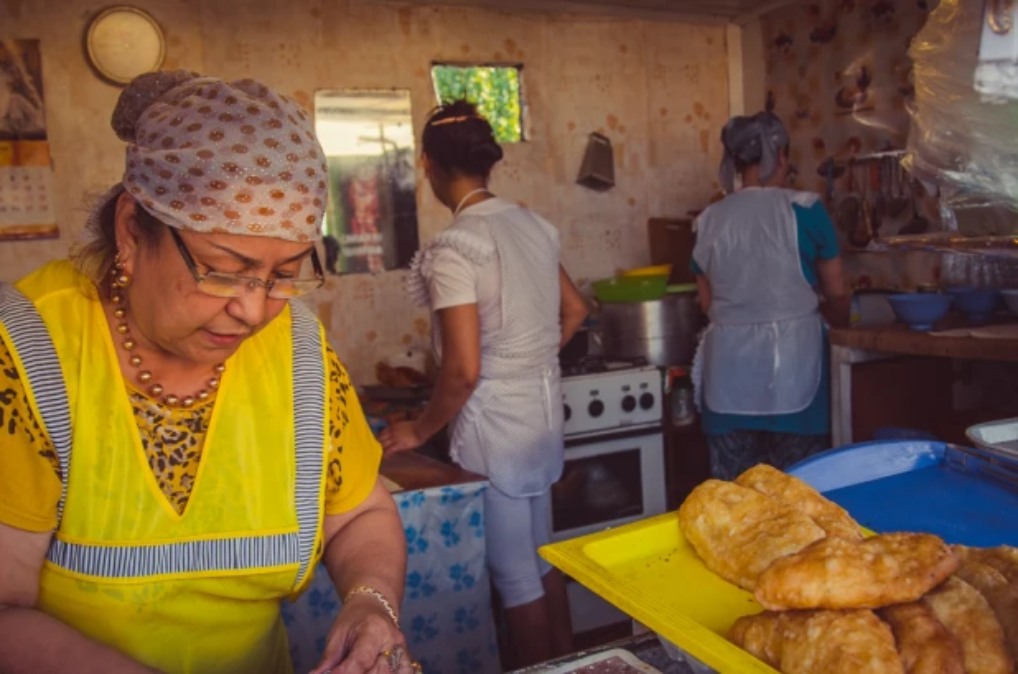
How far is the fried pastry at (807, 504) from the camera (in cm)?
123.5
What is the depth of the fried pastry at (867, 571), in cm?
93.9
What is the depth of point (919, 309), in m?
3.34
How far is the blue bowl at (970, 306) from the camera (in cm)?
360.0
